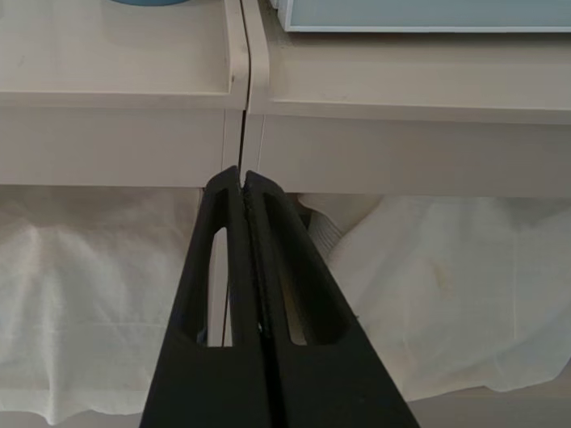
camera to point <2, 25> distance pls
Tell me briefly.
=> 18.7 in.
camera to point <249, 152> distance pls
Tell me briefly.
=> 18.3 in.
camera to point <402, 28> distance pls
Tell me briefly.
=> 20.4 in.
